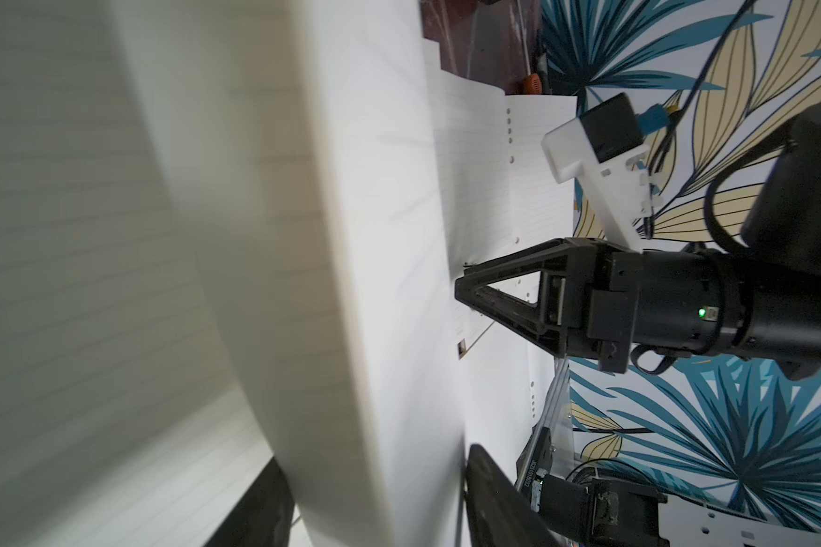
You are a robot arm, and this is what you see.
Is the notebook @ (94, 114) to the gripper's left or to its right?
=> I'd say left.
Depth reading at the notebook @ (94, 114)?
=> It's roughly 0.090 m from the lens.
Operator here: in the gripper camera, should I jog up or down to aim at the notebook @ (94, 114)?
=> Up, as the camera sees it.
